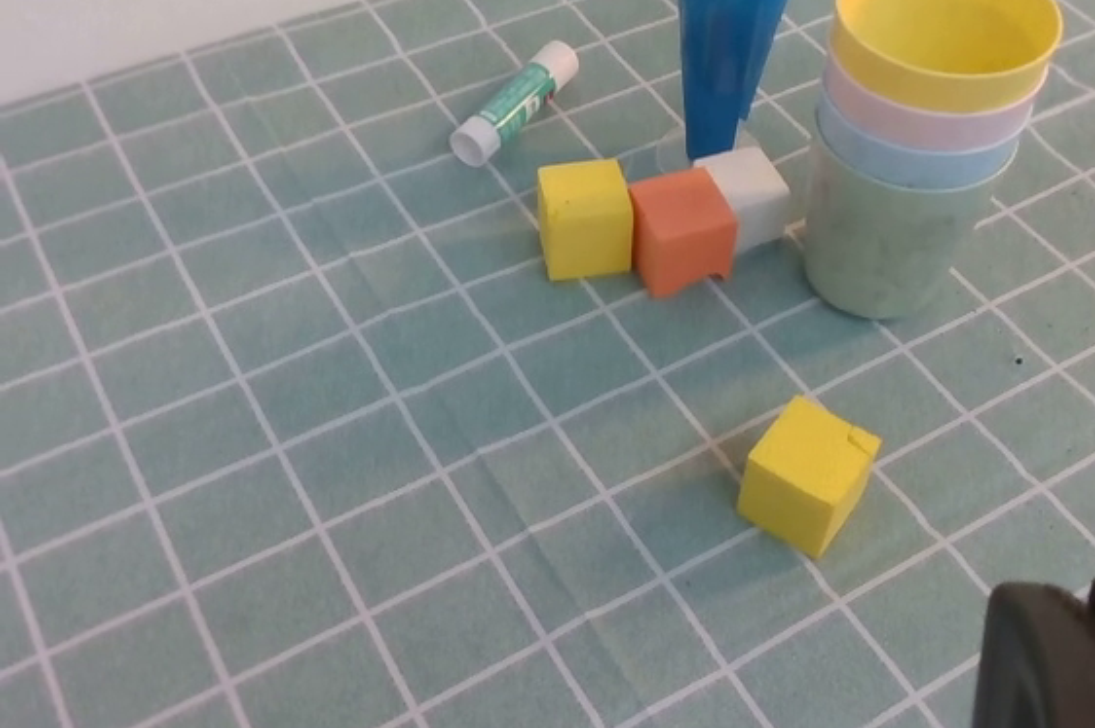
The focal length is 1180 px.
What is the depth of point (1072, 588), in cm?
42.1
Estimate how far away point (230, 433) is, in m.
0.448
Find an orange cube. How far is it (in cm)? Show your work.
Pixel: (686, 218)
Edges: (668, 173), (695, 281)
Apparent size = √((695 - 668)² + (281 - 173)²) = 111 px
True size ≈ 4.6 cm
Distance = focal length × true size / apparent size = 1180 × 4.6 / 111 = 48.9 cm
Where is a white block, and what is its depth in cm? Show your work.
Pixel: (755, 189)
Edges: (730, 150), (772, 240)
Apparent size = √((772 - 730)² + (240 - 150)²) = 99 px
True size ≈ 4.3 cm
Distance = focal length × true size / apparent size = 1180 × 4.3 / 99 = 51.3 cm
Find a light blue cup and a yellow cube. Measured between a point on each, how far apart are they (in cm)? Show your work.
Light blue cup: pixel (916, 170), depth ≈ 41.8 cm
Yellow cube: pixel (807, 472), depth ≈ 40.4 cm
Gap across the image ≈ 11.3 cm
Depth gap = 41.8 - 40.4 = 1.4 cm
Total distance = √(gap across the image² + depth gap²) = √(11.3² + 1.4²) = 11.4 cm
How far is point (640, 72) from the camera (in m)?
0.599
